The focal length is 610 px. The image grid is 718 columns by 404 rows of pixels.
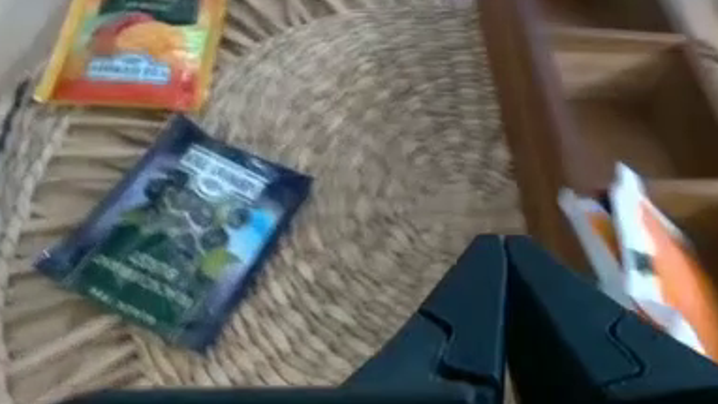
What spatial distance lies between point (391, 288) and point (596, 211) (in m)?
0.077

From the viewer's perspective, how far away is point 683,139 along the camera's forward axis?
241 millimetres

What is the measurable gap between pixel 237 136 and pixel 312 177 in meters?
0.036

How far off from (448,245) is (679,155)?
0.107 meters

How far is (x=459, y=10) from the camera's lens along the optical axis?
0.310m

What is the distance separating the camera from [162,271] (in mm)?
218

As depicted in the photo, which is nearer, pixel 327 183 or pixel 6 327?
pixel 6 327

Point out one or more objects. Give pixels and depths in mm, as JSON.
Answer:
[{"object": "yellow-orange sachet", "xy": [132, 38], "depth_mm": 276}, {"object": "dark purple-black sachet", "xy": [179, 232], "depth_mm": 226}]

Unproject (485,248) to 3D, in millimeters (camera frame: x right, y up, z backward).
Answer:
(20, -8, -98)

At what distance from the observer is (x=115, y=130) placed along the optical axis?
257mm

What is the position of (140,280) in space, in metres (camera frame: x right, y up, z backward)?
(-0.070, -0.025, -0.216)

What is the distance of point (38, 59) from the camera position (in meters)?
0.279

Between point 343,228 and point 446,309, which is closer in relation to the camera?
point 446,309

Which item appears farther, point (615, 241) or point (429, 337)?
point (615, 241)

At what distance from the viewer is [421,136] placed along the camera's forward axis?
26.3 cm

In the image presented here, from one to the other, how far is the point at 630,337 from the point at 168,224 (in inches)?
7.33

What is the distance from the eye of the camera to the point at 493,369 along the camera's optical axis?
0.207ft

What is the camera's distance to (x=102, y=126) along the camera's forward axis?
0.257m
